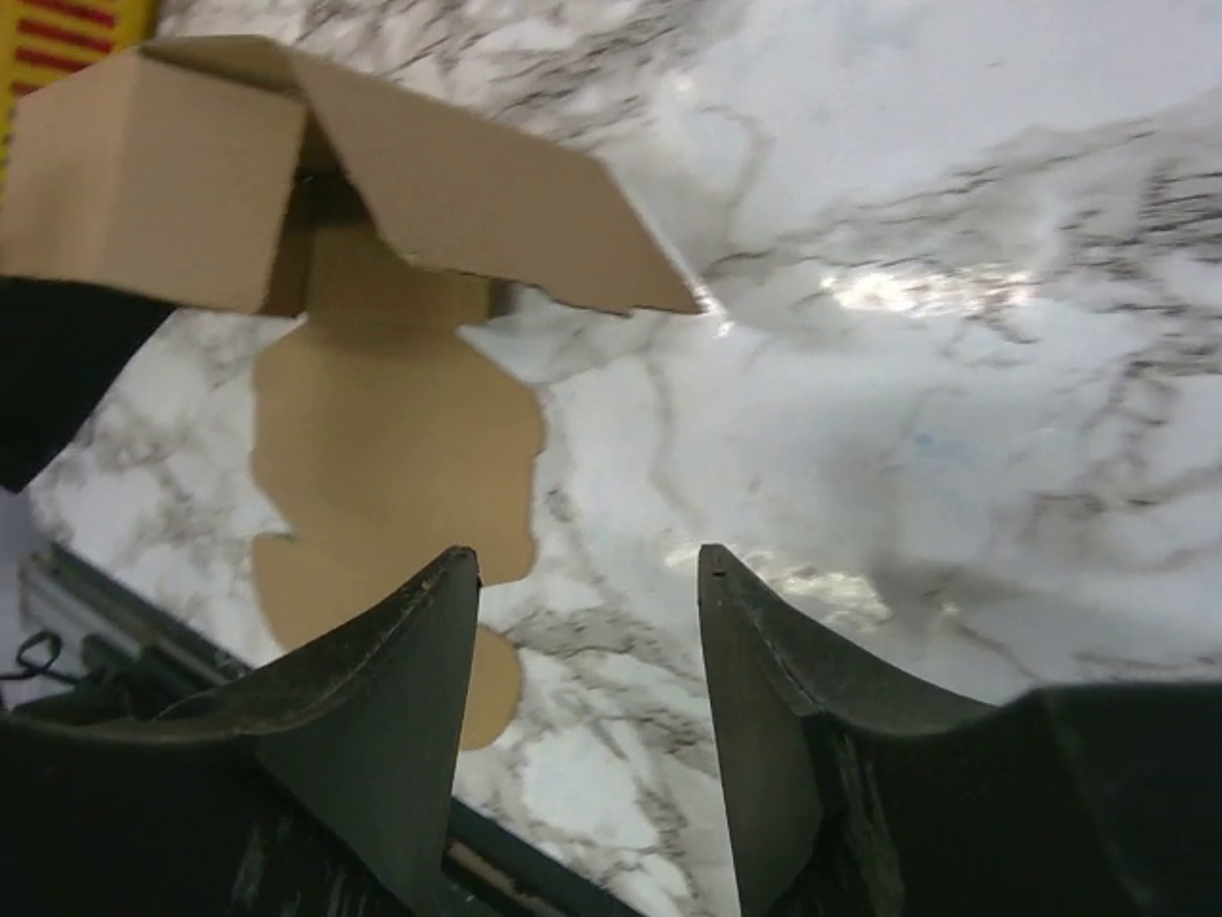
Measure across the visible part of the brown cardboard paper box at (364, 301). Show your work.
Physical span ≈ 16.1 cm
Edge pixels: (169, 41), (528, 519)
Apparent span = √((528 − 169)² + (519 − 41)²) = 598 px
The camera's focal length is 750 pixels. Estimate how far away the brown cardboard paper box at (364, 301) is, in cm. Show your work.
Depth = focal length × physical span / apparent span = 750 × 16.1 / 598 = 20.2 cm
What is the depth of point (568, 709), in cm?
24.7
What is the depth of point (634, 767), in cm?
23.0
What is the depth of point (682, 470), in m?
0.211
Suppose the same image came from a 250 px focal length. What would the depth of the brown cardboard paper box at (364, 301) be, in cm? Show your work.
Depth = focal length × physical span / apparent span = 250 × 16.1 / 598 = 6.7 cm
